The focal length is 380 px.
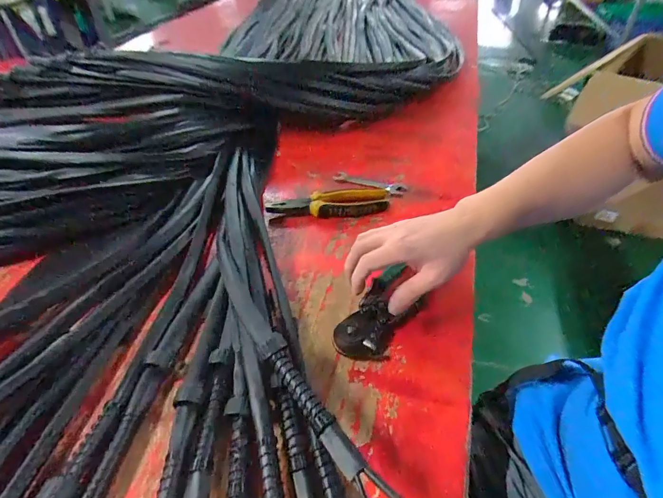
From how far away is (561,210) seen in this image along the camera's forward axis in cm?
46.0

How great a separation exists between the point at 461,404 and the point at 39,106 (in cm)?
115.4

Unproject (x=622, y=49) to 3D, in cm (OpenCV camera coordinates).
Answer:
(151.9, -104.1, 197.3)

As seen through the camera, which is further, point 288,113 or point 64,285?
point 288,113

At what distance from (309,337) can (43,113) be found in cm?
97.7

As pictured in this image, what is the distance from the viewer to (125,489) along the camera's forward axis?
1.143 ft

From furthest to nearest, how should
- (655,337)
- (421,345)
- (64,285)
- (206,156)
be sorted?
1. (206,156)
2. (64,285)
3. (421,345)
4. (655,337)

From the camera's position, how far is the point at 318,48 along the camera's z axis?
1.310 meters

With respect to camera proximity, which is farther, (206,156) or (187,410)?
(206,156)

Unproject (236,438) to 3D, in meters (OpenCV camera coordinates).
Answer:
(-0.090, 0.179, 0.359)

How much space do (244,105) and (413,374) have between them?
658mm

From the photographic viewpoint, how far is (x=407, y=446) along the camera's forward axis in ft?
1.231

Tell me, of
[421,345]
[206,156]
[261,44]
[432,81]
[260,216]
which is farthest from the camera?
[261,44]

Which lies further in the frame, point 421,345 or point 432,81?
point 432,81

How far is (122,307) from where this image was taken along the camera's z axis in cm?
47.0

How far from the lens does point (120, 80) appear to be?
0.860 meters

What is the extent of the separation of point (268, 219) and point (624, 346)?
47.9 cm

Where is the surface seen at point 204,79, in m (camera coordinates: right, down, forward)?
(-0.261, -0.349, 0.778)

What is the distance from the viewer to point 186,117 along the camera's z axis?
2.499 ft

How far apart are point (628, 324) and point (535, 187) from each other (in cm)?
18.6

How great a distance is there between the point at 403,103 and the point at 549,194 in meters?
0.517

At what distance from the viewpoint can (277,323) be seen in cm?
45.9

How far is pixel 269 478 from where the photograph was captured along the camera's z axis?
12.76 inches
